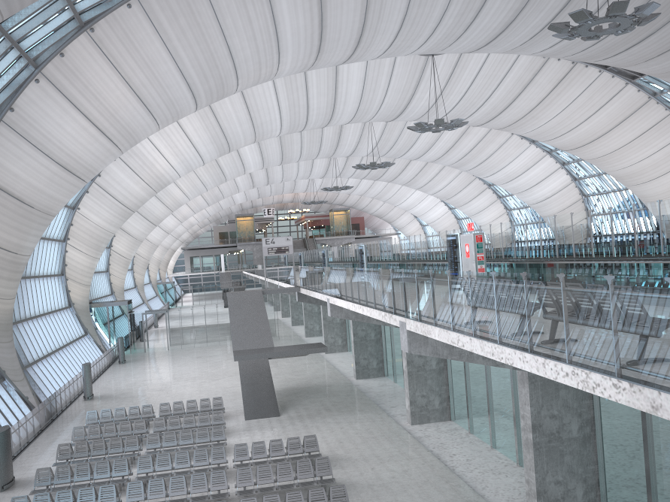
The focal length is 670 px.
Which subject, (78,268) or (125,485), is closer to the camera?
(125,485)

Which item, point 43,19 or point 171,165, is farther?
point 171,165

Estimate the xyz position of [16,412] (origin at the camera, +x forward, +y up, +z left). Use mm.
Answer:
(28010, -6776, 13327)

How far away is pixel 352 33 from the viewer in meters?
30.3

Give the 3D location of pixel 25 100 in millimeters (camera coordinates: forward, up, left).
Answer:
(24708, 5554, 11385)

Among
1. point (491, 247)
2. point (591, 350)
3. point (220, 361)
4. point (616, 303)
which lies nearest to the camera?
point (616, 303)

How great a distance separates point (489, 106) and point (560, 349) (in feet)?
148

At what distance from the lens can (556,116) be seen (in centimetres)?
5112

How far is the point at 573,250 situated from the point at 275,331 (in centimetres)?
3671

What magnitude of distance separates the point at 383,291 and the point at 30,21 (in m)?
14.6

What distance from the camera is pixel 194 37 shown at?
1043 inches

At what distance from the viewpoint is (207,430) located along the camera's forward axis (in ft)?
74.9

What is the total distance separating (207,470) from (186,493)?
201cm

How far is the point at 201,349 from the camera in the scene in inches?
1994

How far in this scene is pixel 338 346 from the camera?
44.6 m

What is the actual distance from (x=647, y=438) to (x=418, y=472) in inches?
298

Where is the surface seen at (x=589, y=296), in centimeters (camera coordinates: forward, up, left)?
(720, -49, -276)

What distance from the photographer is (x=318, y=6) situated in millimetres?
27705

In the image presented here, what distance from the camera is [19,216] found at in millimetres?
27873

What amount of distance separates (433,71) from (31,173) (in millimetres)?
28345

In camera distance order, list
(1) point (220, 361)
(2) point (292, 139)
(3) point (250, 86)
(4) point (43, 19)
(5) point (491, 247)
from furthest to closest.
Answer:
(2) point (292, 139), (1) point (220, 361), (3) point (250, 86), (5) point (491, 247), (4) point (43, 19)

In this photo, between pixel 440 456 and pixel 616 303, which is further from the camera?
pixel 440 456

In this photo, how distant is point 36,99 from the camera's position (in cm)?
2494
